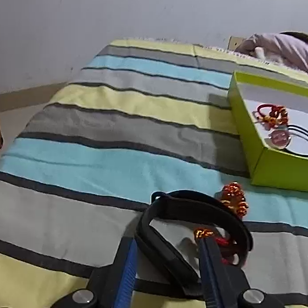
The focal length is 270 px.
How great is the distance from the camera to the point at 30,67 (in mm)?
1113

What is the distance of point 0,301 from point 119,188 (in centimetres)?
10.4

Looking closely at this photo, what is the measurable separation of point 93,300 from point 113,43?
16.49 inches

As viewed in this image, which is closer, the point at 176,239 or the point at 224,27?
the point at 176,239

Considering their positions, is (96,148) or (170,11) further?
(170,11)

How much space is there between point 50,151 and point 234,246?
5.80 inches

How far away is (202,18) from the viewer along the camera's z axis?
1.237 meters

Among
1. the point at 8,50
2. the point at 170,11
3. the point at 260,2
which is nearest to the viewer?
the point at 8,50

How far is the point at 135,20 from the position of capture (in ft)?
3.763

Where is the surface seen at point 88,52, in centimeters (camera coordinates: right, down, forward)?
(-30.2, -47.0, 117.2)

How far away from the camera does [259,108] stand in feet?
0.899

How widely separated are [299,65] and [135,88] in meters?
0.536

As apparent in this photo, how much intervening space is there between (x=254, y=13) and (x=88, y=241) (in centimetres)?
154.3

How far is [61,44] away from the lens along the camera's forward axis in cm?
110.3

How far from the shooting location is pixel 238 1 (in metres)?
1.224

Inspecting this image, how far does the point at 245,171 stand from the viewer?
0.206 meters

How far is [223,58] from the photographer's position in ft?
1.345

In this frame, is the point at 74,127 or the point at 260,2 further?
the point at 260,2

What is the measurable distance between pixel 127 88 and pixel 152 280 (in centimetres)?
21.0

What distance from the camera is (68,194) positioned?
17.1 centimetres

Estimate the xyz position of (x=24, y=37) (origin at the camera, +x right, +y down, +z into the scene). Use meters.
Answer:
(-0.567, -0.516, 1.016)

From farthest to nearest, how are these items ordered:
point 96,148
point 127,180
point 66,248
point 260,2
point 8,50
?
point 260,2
point 8,50
point 96,148
point 127,180
point 66,248

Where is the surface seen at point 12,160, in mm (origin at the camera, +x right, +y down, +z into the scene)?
(-108, 3, 190)
